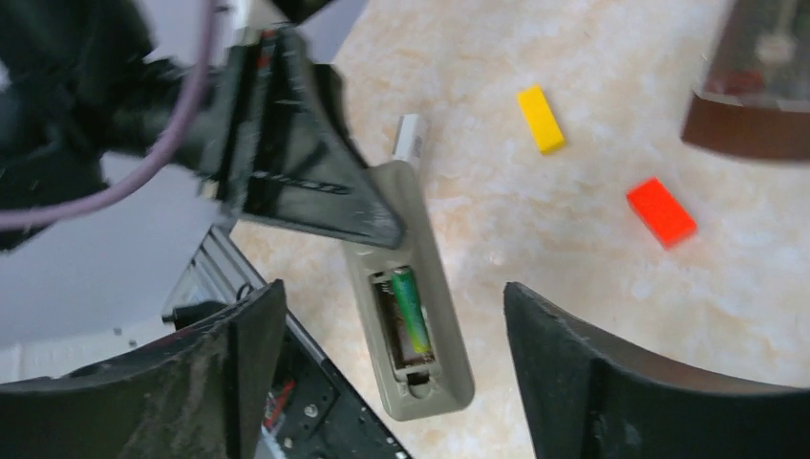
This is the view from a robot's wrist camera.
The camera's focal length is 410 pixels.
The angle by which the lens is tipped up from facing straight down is 38 degrees.
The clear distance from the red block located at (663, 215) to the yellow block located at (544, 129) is 3.4 inches.
